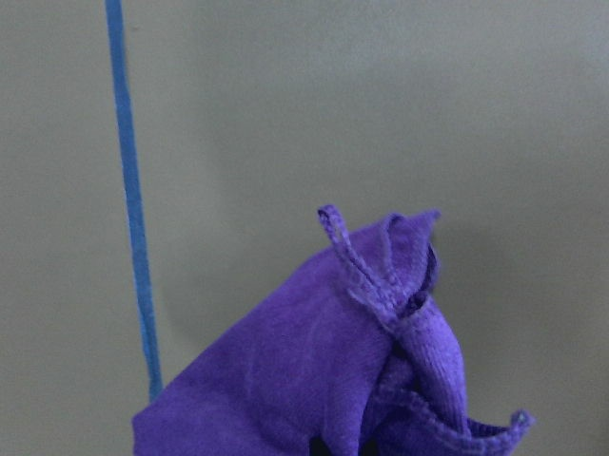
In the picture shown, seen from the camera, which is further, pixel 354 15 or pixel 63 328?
pixel 63 328

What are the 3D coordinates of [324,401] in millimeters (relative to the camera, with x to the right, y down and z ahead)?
(6, 62, 155)

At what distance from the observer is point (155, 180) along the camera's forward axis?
0.841ft

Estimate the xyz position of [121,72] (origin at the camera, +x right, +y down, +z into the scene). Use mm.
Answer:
(-107, -90, 255)

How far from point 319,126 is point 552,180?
126 mm

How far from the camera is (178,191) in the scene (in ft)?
0.837

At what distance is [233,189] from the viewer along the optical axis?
251 millimetres

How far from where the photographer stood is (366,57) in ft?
0.781

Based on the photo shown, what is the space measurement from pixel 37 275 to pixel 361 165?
206 millimetres

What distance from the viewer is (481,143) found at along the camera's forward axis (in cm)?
23.3

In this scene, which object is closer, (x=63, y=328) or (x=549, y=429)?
(x=549, y=429)

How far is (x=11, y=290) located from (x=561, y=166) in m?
0.326

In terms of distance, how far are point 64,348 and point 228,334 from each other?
13.8cm

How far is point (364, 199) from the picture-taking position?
24.2 centimetres

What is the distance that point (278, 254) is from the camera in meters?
0.250

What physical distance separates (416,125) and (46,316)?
24.7 cm

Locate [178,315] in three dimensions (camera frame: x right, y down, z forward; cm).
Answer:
(-7.5, 5.3, 25.9)

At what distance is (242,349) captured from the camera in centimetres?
18.8

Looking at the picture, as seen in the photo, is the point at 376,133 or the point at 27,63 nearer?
the point at 376,133

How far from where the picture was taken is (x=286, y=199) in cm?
24.8

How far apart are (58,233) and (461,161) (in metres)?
0.237
